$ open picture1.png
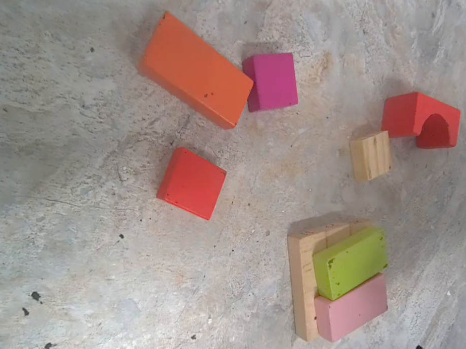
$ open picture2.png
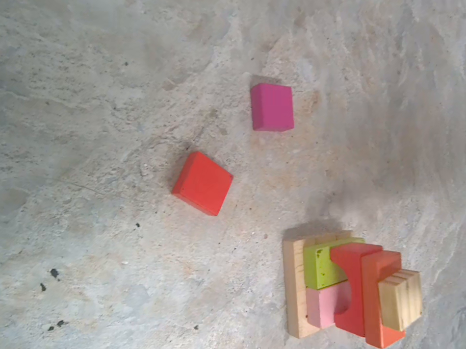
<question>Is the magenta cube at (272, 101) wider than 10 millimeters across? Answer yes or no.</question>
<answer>Yes.</answer>
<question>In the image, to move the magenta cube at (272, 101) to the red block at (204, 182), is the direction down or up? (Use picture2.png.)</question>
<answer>Down.</answer>
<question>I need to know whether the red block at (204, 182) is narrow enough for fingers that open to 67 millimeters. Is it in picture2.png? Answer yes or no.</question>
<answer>Yes.</answer>
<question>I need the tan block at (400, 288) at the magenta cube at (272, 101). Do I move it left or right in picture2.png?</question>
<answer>Left.</answer>
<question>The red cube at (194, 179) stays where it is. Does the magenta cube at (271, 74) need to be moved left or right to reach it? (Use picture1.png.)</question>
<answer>Left.</answer>
